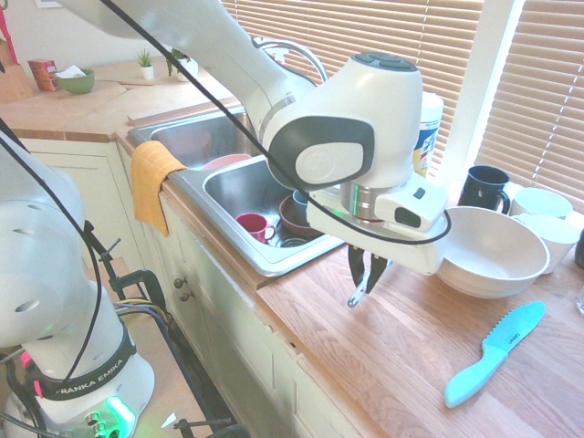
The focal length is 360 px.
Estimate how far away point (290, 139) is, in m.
0.34
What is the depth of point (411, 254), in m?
0.46
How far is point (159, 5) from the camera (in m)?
0.27
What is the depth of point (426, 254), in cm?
43.8
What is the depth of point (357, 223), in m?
0.49
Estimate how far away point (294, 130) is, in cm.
34.2
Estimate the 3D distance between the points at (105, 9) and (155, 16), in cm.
3.6
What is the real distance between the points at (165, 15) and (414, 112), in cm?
24.3
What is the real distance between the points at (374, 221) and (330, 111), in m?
0.16
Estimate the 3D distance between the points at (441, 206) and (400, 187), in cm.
5.4
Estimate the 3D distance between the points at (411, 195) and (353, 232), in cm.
10.7
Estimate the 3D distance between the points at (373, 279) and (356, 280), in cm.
3.5
